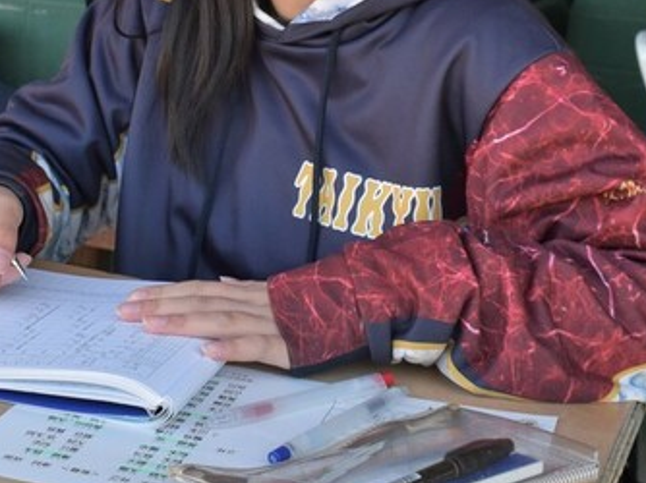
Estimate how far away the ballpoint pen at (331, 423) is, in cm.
108.1
